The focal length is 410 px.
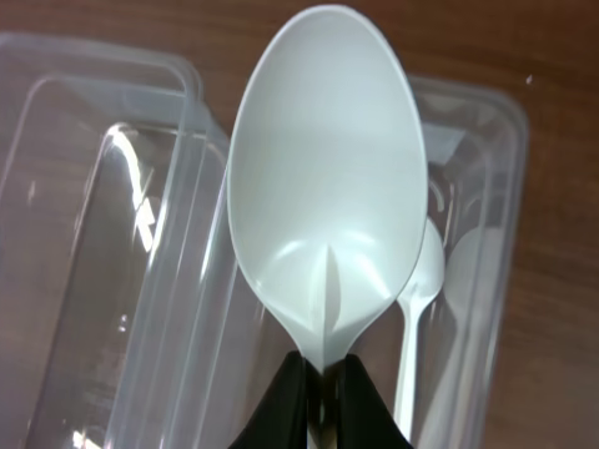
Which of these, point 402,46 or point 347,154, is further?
point 402,46

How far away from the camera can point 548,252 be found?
25.5 centimetres

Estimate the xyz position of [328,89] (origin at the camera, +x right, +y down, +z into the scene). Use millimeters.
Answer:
(7, -30, 90)

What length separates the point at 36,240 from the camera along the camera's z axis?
0.318 m

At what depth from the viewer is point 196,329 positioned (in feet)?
0.947

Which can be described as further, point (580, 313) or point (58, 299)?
point (58, 299)

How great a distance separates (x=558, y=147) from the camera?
261mm

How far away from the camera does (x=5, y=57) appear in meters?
0.224

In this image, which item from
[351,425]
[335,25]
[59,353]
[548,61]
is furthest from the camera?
[59,353]

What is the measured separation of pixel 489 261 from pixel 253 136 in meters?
0.219

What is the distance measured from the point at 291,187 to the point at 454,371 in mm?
217

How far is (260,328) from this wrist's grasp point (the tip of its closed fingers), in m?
0.193

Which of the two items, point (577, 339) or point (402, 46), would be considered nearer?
point (577, 339)

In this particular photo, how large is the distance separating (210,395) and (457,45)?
0.301 m

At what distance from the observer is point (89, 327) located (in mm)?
302

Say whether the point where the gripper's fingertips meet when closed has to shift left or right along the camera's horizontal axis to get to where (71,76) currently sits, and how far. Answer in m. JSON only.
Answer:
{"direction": "left", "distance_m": 0.135}

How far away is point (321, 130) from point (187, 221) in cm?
22.4

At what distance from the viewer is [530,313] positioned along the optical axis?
0.253 meters

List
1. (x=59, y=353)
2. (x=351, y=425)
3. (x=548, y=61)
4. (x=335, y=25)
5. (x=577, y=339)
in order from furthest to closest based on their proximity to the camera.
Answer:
(x=59, y=353) → (x=548, y=61) → (x=577, y=339) → (x=335, y=25) → (x=351, y=425)

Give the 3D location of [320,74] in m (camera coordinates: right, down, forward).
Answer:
(0.005, -0.033, 0.089)

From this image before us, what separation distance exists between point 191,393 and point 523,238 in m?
0.249

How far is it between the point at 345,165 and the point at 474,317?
20.9 cm

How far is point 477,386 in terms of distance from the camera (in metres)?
0.254

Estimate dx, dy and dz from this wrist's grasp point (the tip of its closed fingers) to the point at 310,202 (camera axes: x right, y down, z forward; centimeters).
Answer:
(-0.2, -4.0, 0.2)

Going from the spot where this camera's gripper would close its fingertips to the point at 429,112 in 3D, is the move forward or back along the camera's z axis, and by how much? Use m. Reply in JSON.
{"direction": "forward", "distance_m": 0.099}

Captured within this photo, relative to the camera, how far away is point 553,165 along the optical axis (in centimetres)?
26.1

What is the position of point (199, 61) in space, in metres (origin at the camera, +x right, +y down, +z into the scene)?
(-0.076, -0.125, 0.312)
